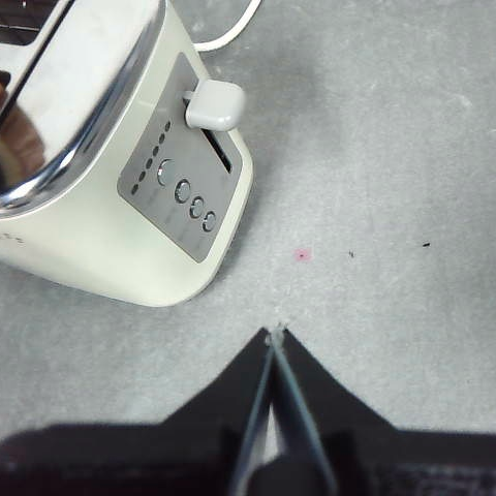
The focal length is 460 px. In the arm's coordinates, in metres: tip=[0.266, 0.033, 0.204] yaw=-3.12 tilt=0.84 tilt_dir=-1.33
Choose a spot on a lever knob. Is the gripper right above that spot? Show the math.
Lever knob: at (215, 104)
Going straight down, the gripper lands at: (349, 411)
Offset right in the picture ≈ -0.047 m
Offset up in the picture ≈ 0.136 m
Picture right, in the arm's axes = (cos(yaw), sin(yaw)) = (cos(-3.12), sin(-3.12)) = (-1.000, -0.022)
Picture up, in the arm's axes = (-sin(yaw), cos(yaw)) = (0.022, -1.000)
Move = offset right · picture right + offset up · picture up = -0.047 · (-1.000, -0.022) + 0.136 · (0.022, -1.000) = (0.050, -0.135) m
Goal = tip + move = (0.266, 0.033) + (0.050, -0.135) = (0.316, -0.102) m
Distance to move = √(0.050² + (-0.135)²) = 0.144 m
Lined up (within 0.02 m)? 0.144 ≥ 0.02, so no
